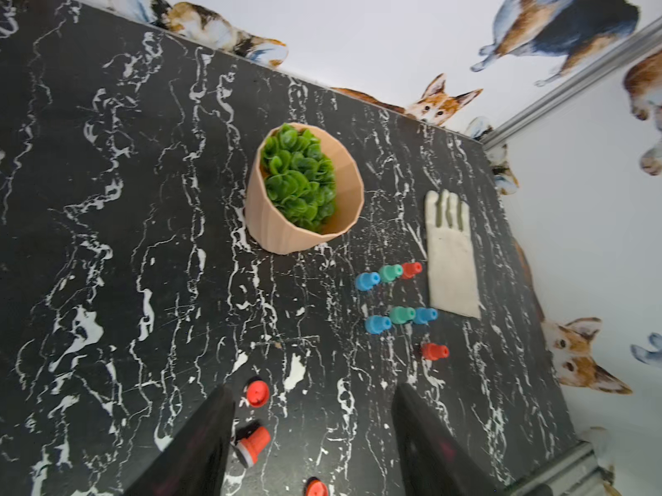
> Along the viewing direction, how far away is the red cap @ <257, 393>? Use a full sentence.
The red cap @ <257, 393> sits 32.8cm from the camera.
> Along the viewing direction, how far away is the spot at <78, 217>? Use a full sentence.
The spot at <78, 217> sits 28.6cm from the camera.
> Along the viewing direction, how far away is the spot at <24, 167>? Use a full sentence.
The spot at <24, 167> sits 27.3cm from the camera.
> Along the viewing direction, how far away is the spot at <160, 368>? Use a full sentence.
The spot at <160, 368> sits 28.8cm from the camera.
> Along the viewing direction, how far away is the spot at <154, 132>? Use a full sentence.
The spot at <154, 132> sits 35.3cm from the camera.
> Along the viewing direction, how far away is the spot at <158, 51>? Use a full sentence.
The spot at <158, 51> sits 38.7cm from the camera.
